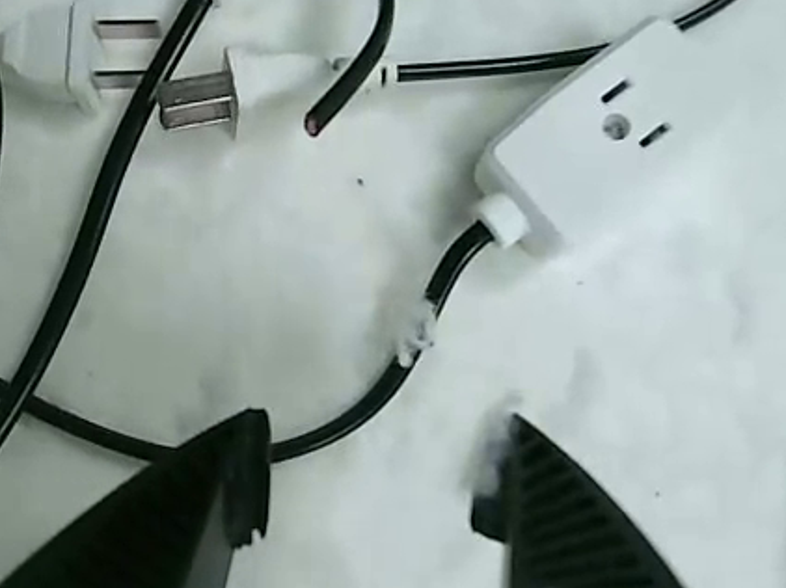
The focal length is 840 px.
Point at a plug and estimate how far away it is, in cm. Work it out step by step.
Position in the image: (598, 146)
Edges: (500, 217), (708, 67)
Span in the image = √((708 - 500)² + (217 - 67)²) = 256 px
Real span ≈ 5.5 cm
Distance from the camera = focal length · real span / span in the image = 840 · 5.5 / 256 = 18.0 cm
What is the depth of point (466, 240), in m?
0.18
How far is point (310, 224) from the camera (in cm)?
19.0
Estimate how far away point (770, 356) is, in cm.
18.4
